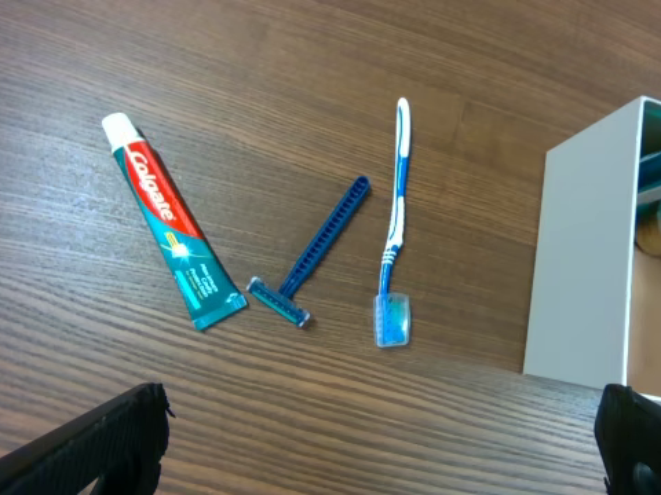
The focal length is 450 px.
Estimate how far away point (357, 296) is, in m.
0.315
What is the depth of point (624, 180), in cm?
27.2
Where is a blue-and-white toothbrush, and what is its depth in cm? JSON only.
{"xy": [391, 303], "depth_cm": 31.5}
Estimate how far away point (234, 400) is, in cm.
28.4
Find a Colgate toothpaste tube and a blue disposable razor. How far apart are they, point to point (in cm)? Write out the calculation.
Colgate toothpaste tube: pixel (214, 297), depth ≈ 28.4 cm
Blue disposable razor: pixel (278, 300), depth ≈ 29.3 cm
Gap across the image ≈ 3.9 cm
Depth gap = 29.3 − 28.4 = 0.9 cm
Straight-line distance = √(gap across the image² + depth gap²) = √(3.9² + 0.9²) = 4.0 cm
